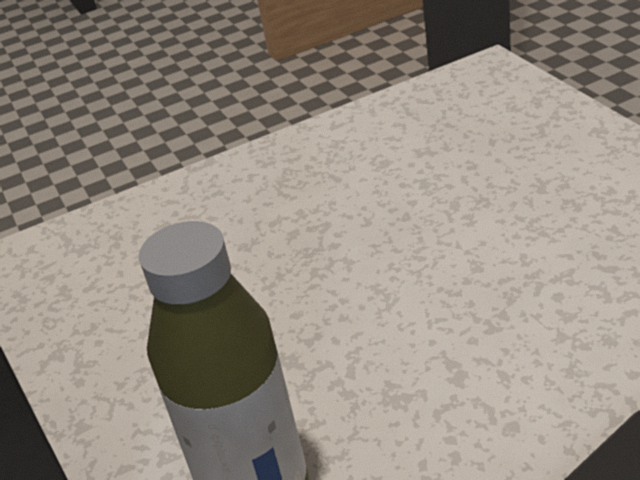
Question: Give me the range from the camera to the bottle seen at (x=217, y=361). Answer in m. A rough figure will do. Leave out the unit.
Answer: 0.33

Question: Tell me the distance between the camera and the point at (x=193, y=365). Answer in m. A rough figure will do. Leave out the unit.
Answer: 0.33

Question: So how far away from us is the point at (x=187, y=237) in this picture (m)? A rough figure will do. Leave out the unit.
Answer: 0.33

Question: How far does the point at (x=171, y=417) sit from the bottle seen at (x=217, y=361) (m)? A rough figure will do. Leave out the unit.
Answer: 0.04

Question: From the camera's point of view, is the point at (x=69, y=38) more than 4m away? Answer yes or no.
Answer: No.

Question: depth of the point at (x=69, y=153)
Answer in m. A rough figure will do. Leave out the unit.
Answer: 2.17

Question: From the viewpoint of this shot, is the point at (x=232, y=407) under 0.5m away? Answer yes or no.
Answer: Yes.

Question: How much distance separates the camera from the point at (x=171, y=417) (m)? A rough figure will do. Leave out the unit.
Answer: 0.35

